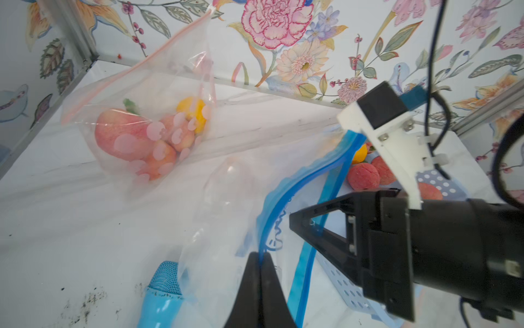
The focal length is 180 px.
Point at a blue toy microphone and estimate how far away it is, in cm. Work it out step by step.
Location: (164, 299)
Edges: (146, 292), (182, 301)
Span in the image = √((182 - 146)² + (301 - 292)²) = 37 px
Physical span ≈ 4.2 cm
Depth = focal length × physical span / span in the image = 180 × 4.2 / 37 = 20.4 cm
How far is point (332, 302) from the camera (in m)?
0.281
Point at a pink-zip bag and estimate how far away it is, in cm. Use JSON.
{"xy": [140, 114], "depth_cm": 23.7}
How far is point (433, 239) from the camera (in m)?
0.111
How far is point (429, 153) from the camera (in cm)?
14.2
